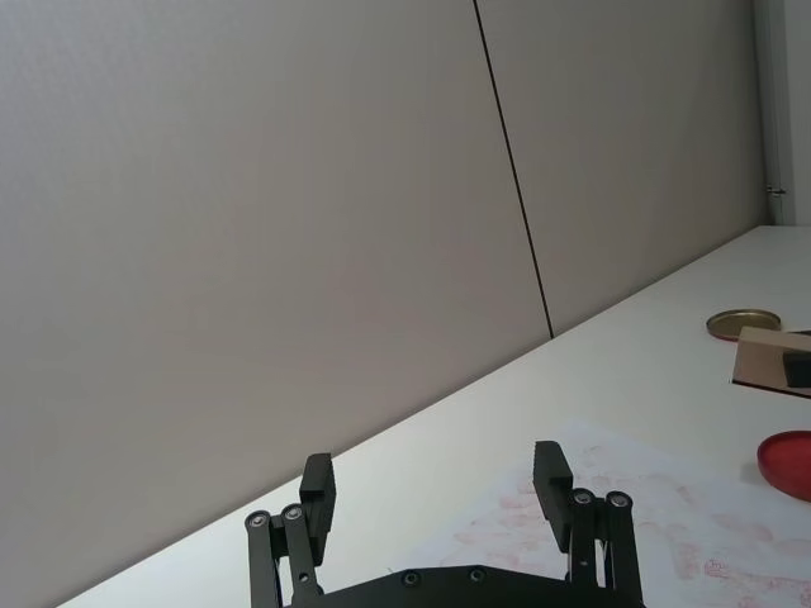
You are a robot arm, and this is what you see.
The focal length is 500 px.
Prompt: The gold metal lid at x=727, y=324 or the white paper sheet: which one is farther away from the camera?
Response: Depth comparison of the gold metal lid at x=727, y=324 and the white paper sheet: the farther is the gold metal lid.

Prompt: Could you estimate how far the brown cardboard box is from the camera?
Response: The estimated depth of the brown cardboard box from the camera is 28.2 cm.

